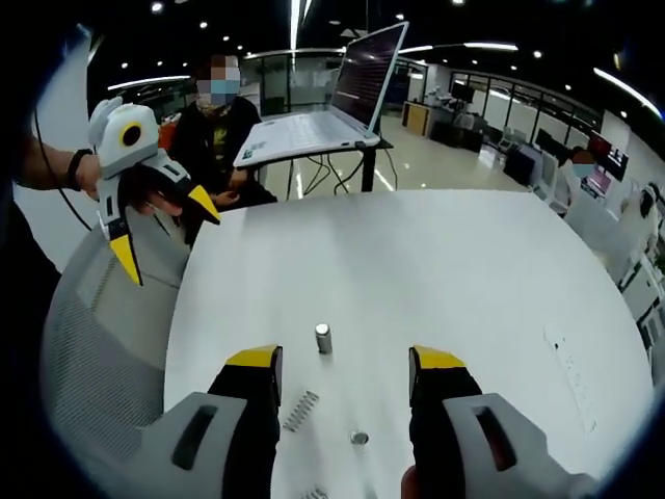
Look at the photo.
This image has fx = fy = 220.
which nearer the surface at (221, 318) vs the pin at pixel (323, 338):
pin at pixel (323, 338)
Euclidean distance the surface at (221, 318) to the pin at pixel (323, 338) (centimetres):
15.8
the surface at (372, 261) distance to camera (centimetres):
35.0
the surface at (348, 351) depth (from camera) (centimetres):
24.1
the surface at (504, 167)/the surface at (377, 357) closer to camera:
surface at (377, 357)
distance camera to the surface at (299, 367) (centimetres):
22.4
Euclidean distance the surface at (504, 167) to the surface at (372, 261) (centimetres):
465.9
